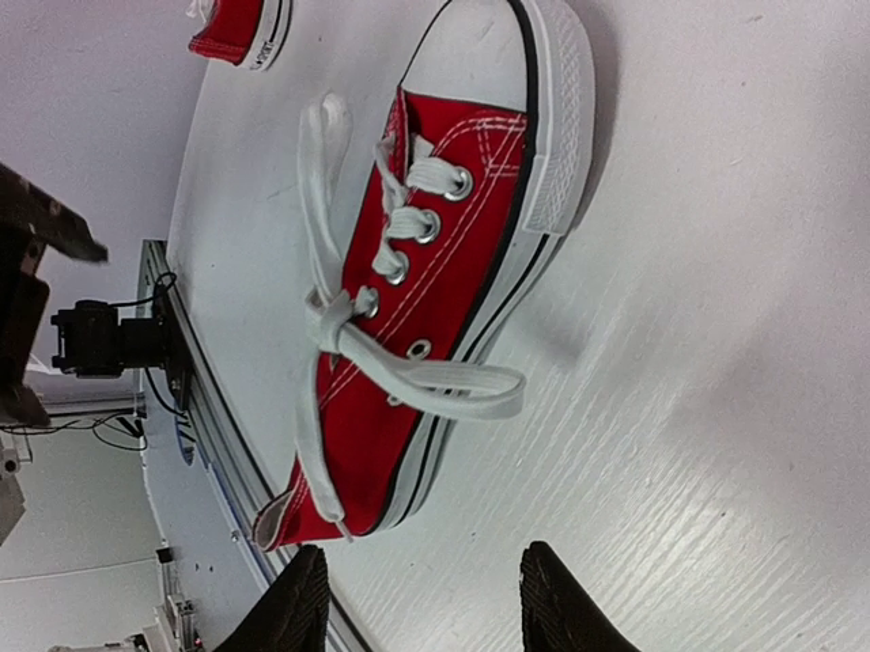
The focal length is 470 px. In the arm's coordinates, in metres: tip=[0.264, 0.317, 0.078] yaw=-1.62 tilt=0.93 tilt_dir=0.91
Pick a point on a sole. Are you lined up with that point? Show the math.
Sole: pixel (560, 71)
Spot straight below the gripper: (602, 477)
Error right in the picture ≈ 0.008 m (measured parallel to the ground, though from here the point appears left of the landing spot)
Error up in the picture ≈ 0.127 m
Picture right, in the arm's axes = (cos(yaw), sin(yaw)) = (cos(-1.62), sin(-1.62)) = (-0.049, -0.999)
Picture up, in the arm's axes = (-sin(yaw), cos(yaw)) = (0.999, -0.049)
Move = error right × picture right + error up × picture up = 0.008 × (-0.049, -0.999) + 0.127 × (0.999, -0.049) = (0.126, -0.014) m
Goal = tip + move = (0.264, 0.317) + (0.126, -0.014) = (0.390, 0.303) m
Length of the move = √(0.126² + (-0.014)²) = 0.127 m
Lined up (within 0.02 m)? 0.127 ≥ 0.02, so no
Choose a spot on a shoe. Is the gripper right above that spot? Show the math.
Shoe: pixel (242, 33)
Spot straight below the gripper: (602, 477)
Error right in the picture ≈ -0.256 m
Error up in the picture ≈ 0.295 m
Picture right, in the arm's axes = (cos(yaw), sin(yaw)) = (cos(-1.62), sin(-1.62)) = (-0.049, -0.999)
Picture up, in the arm's axes = (-sin(yaw), cos(yaw)) = (0.999, -0.049)
Move = error right × picture right + error up × picture up = -0.256 × (-0.049, -0.999) + 0.295 × (0.999, -0.049) = (0.307, 0.241) m
Goal = tip + move = (0.264, 0.317) + (0.307, 0.241) = (0.571, 0.558) m
Length of the move = √(0.307² + 0.241²) = 0.390 m
Lined up (within 0.02 m)? 0.390 ≥ 0.02, so no
